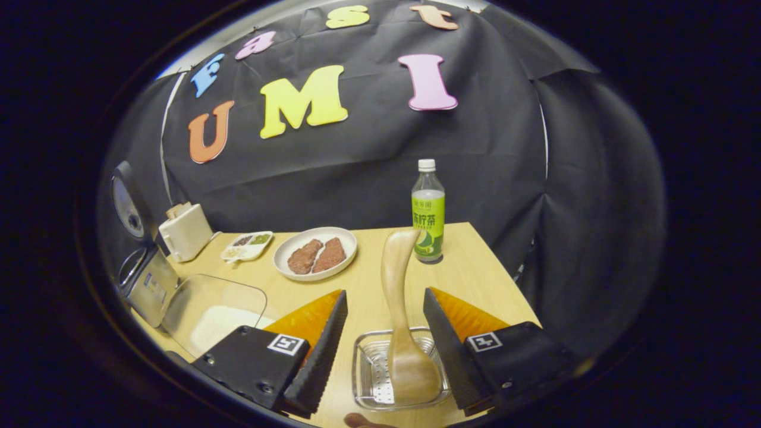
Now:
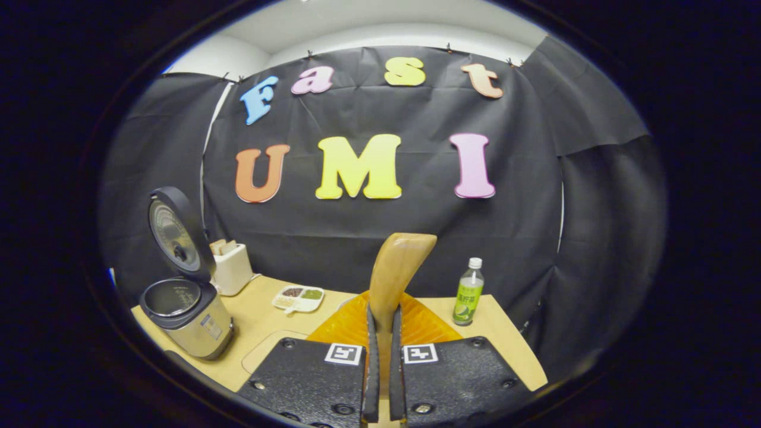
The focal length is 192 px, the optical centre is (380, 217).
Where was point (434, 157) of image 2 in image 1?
[382, 77]
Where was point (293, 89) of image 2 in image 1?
[237, 56]
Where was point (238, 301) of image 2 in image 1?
[195, 263]
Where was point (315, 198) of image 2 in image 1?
[260, 139]
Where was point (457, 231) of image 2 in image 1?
[419, 148]
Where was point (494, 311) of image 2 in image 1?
[473, 244]
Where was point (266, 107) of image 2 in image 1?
[213, 78]
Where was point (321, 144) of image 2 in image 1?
[263, 89]
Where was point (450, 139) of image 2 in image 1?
[399, 60]
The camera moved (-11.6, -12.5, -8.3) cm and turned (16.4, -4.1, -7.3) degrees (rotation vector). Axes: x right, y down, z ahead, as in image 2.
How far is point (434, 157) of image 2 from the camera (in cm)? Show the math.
Match in image 1: (382, 77)
Lens distortion: too large to triangulate
Depth ≈ 73.8 cm
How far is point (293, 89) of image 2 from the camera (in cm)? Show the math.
Match in image 1: (237, 56)
Lens distortion: too large to triangulate
Depth ≈ 71.2 cm
